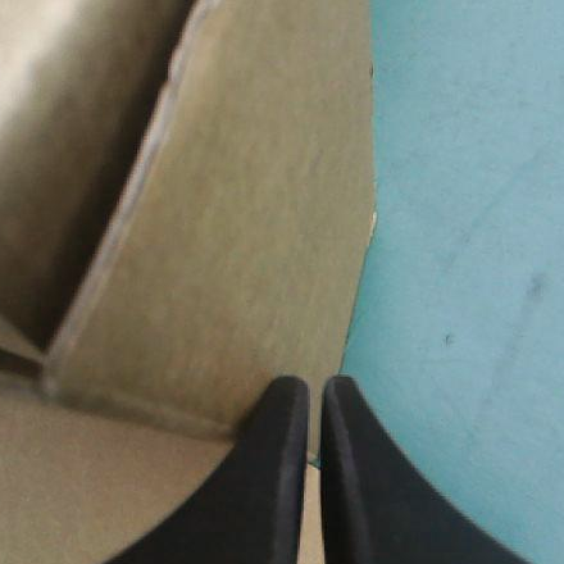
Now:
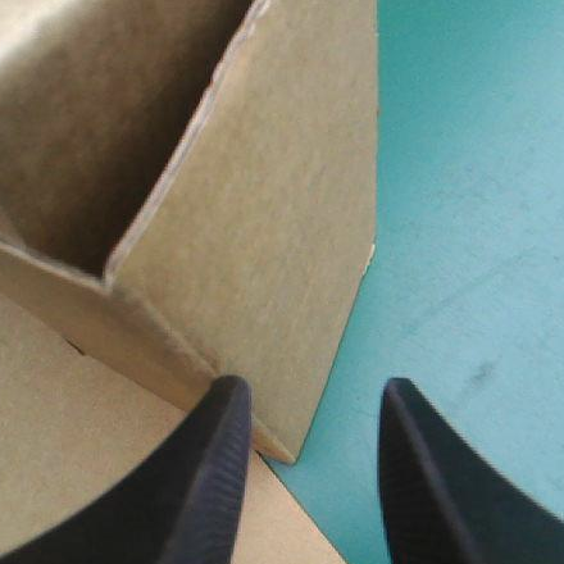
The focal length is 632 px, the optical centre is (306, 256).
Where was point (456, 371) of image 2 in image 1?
[510, 290]
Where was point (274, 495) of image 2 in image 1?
hidden
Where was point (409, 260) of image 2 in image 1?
[425, 193]
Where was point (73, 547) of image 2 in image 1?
on the gripper
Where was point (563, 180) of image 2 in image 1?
[554, 66]
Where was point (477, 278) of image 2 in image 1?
[500, 191]
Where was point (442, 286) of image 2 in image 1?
[468, 209]
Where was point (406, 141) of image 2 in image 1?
[383, 72]
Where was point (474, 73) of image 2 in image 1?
out of view
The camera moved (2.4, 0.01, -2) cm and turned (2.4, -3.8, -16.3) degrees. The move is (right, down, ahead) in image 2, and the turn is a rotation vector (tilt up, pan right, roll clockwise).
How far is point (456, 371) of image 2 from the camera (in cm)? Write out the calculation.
Match in image 1: (510, 290)
Lens distortion: small
Corrected for the turn = (510, 290) rotated by (-2.4, 3.8, 16.3) degrees = (536, 381)
Shift in x = 536 - 456 = 80 px
Pixels from centre = 536 - 306 = 230 px
Depth = (focal length × move right - pixels from centre × move ahead) / shift = (632 × 2.4 - 230 × (-2)) / 80 = (1516.8 - (-460)) / 80 = 1976.8 / 80 = 24.7 cm
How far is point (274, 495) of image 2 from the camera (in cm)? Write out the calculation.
Match in image 1: hidden, so can't triangulate
Depth ≈ 23.7 cm
